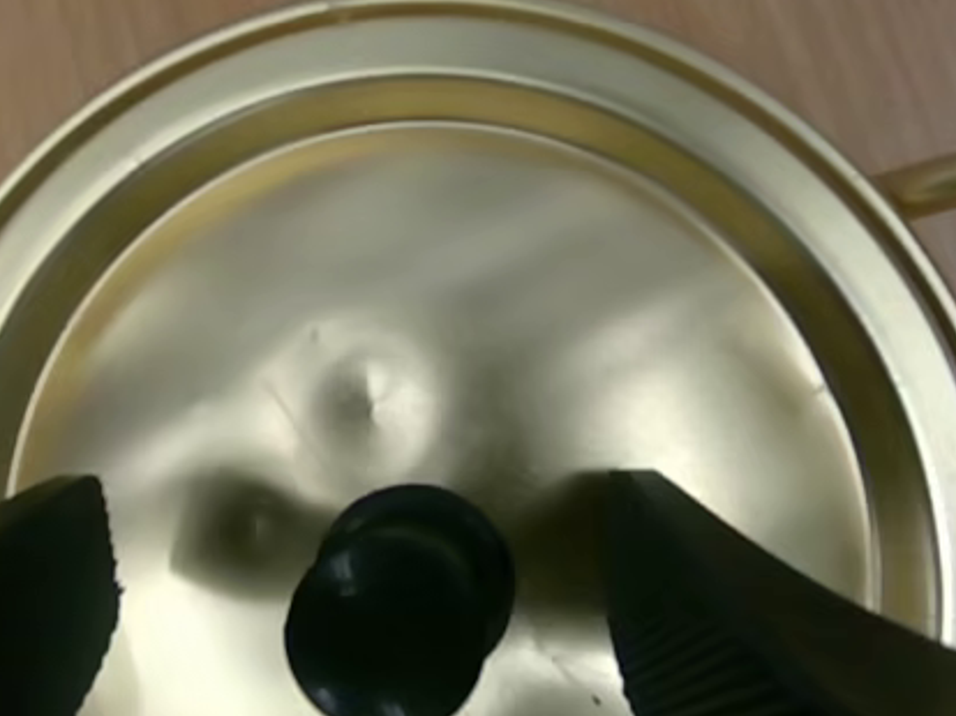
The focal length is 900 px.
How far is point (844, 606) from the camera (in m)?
0.079
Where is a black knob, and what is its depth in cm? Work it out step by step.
Position in the image: (402, 603)
Edges: (315, 564), (486, 657)
Apparent span = √((486 − 315)² + (657 − 564)²) = 195 px
Real span ≈ 2.4 cm
Depth = focal length × real span / apparent span = 900 × 2.4 / 195 = 11.1 cm
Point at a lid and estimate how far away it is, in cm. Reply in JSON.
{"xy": [479, 245], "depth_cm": 14.9}
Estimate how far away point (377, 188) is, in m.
0.150
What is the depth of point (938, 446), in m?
0.131
